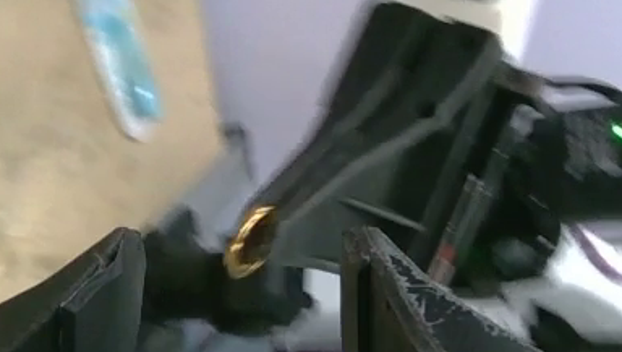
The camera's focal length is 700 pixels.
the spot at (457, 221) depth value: 26.3 cm
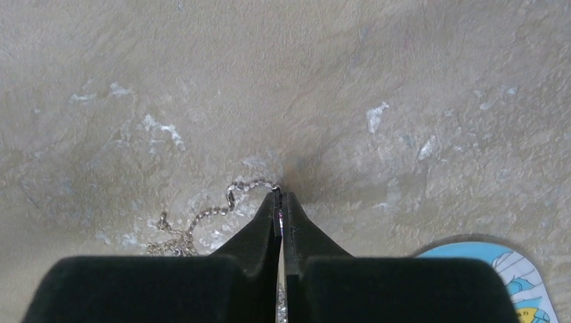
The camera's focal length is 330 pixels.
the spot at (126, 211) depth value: 16.0 cm
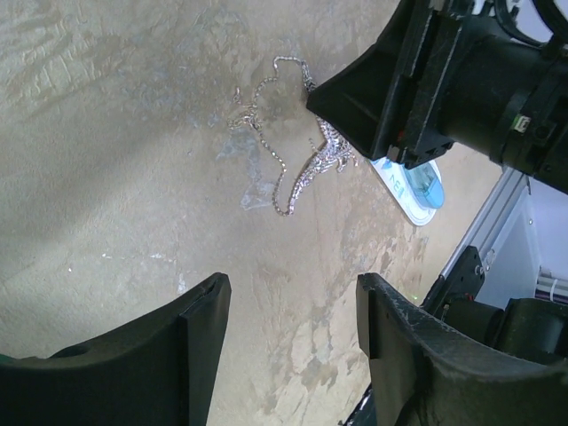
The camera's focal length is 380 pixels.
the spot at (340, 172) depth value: 32.1 cm
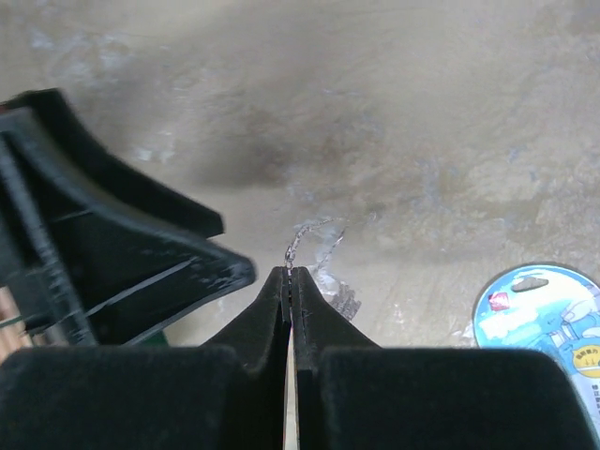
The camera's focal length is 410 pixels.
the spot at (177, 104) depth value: 31.3 cm
